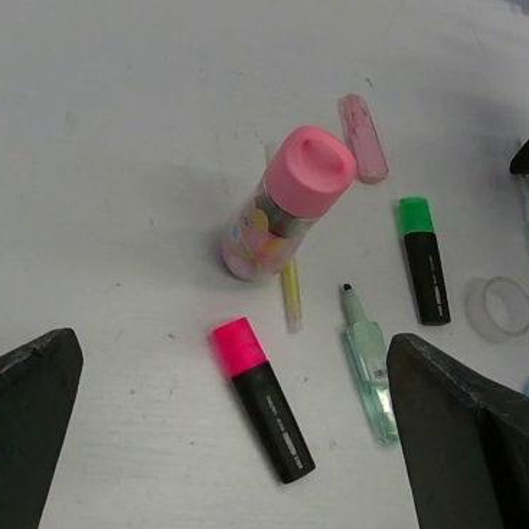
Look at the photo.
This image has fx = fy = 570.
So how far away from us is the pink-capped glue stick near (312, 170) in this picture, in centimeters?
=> 29 cm
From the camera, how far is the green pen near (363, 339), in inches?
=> 15 in
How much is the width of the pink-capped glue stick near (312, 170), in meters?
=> 0.04 m
